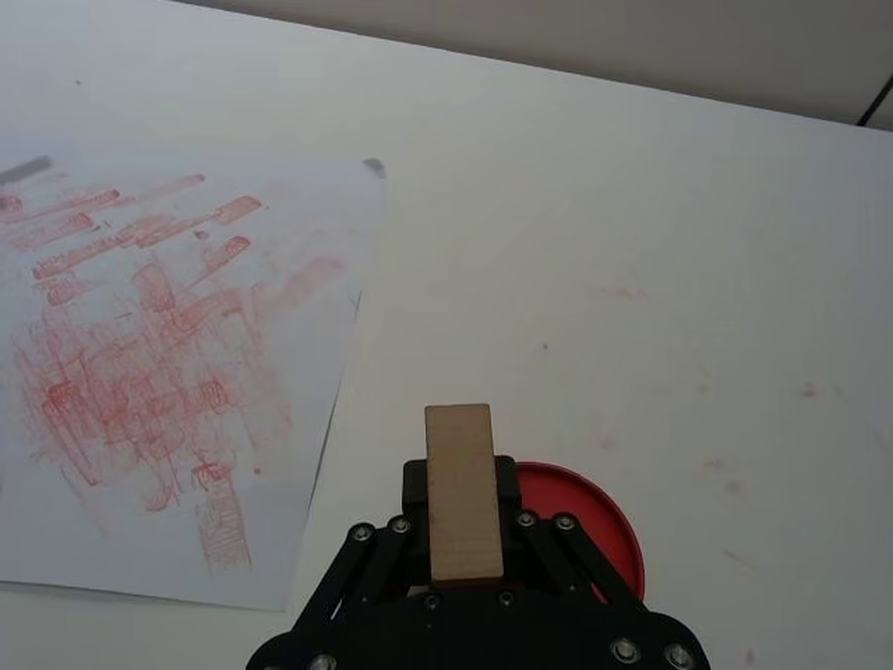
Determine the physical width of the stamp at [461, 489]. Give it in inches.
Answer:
0.7 inches
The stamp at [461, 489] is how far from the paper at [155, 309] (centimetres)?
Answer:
14.8 centimetres
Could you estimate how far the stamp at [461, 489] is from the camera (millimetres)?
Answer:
142 millimetres
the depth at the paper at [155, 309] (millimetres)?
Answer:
215 millimetres
